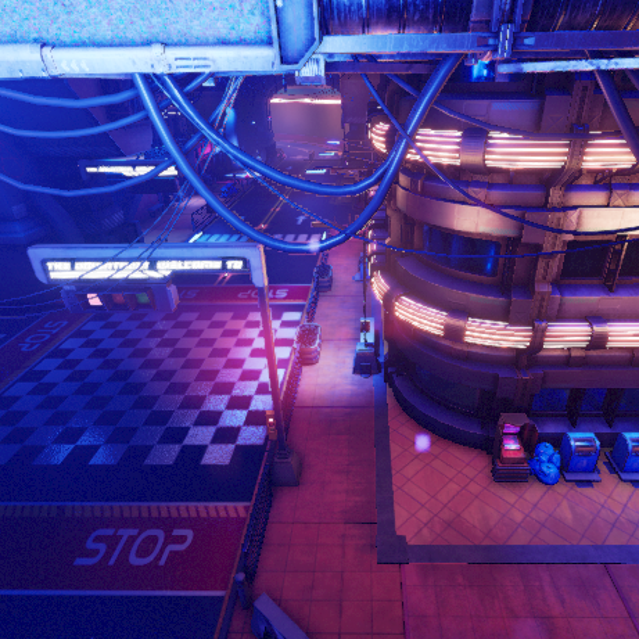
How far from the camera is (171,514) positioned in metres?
12.9

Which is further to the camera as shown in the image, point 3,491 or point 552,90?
point 3,491

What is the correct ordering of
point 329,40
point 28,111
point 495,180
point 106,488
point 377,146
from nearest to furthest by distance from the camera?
point 329,40
point 495,180
point 377,146
point 106,488
point 28,111

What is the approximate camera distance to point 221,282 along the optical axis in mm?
28430

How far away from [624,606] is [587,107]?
11.0 meters

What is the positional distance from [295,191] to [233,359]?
36.1 metres

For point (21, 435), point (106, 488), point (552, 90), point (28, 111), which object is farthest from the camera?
point (28, 111)

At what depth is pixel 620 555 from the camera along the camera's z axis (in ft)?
33.7

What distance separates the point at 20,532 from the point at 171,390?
6690 millimetres

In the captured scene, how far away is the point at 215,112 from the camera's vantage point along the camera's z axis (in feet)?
26.2

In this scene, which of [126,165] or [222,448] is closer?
[222,448]

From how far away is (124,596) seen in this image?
1087cm

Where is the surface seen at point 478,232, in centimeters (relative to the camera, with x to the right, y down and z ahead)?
(409, -221, 1100)

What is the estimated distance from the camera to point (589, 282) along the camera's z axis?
11581 mm

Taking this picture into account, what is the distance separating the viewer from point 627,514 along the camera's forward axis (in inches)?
442

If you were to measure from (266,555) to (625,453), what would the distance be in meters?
10.5

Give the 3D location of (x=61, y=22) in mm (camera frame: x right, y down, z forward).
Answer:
(-2883, -3354, 5419)

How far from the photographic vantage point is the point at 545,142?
30.3 feet

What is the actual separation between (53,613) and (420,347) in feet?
37.9

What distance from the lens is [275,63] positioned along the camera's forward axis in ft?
17.3

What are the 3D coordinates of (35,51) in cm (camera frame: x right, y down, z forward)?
(-320, -304, 547)

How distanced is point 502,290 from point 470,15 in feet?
23.5
